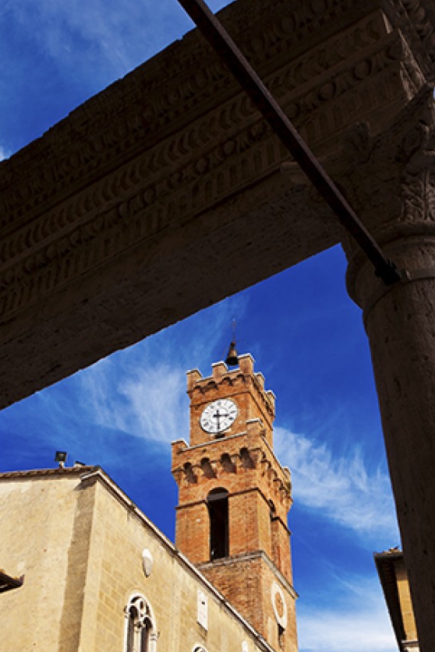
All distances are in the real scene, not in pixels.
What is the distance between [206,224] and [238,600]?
25.1 meters

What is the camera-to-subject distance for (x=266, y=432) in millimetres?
33995

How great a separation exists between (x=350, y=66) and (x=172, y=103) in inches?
41.8

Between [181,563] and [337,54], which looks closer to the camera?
[337,54]

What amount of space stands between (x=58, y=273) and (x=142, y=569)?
1256 centimetres

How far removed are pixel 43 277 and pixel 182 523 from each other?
90.6ft

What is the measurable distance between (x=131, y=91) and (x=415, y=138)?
5.88ft

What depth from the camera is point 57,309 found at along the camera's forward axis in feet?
15.2

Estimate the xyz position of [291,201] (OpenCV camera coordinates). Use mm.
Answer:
(356, -591, 4037)

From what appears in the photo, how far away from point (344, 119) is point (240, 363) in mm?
31822

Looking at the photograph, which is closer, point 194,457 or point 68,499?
point 68,499

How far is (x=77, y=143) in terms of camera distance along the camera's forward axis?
4978mm

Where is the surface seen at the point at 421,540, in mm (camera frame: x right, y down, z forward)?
(675, 712, 2702)

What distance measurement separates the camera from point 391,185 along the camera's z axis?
12.1 feet

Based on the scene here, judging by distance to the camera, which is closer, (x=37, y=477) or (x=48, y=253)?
(x=48, y=253)

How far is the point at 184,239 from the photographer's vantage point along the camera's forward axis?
169 inches

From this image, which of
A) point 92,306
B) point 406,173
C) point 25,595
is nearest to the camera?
point 406,173

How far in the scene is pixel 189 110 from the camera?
15.3 feet

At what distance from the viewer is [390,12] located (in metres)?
4.15

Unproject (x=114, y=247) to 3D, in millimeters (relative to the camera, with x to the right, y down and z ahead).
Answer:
(-555, -423, 4606)

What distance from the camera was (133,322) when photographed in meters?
4.76

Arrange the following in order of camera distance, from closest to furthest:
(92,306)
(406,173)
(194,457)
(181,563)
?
(406,173) → (92,306) → (181,563) → (194,457)

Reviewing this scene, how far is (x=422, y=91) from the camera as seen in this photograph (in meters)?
3.68
